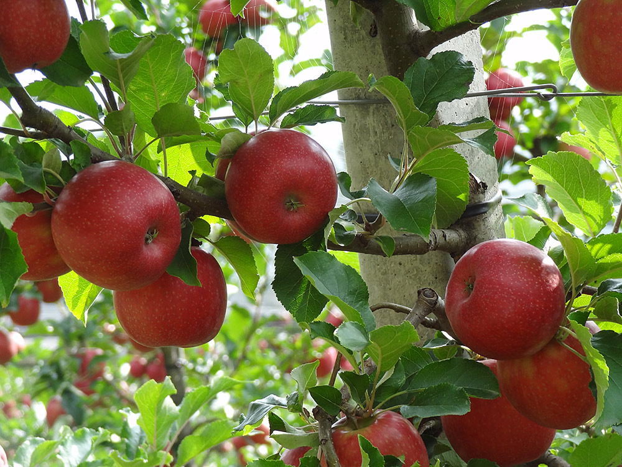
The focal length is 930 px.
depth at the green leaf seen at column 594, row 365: 23.3 in
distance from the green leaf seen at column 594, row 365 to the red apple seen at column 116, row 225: 12.5 in
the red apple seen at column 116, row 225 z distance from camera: 23.4 in
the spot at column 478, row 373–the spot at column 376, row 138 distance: 10.5 in
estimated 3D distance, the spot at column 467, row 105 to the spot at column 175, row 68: 11.4 in
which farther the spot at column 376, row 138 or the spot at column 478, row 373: The spot at column 376, row 138
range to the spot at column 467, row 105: 32.6 in
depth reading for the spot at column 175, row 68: 25.9 in
